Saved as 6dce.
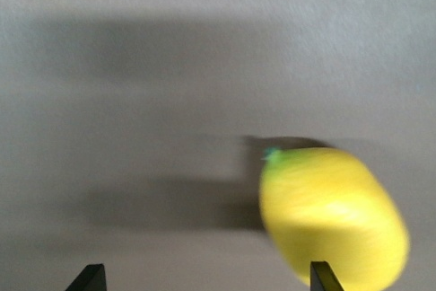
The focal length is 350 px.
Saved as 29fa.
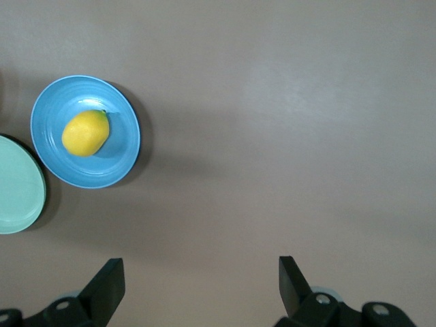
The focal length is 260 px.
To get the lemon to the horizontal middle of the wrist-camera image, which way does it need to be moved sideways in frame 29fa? Right
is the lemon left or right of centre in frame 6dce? Right
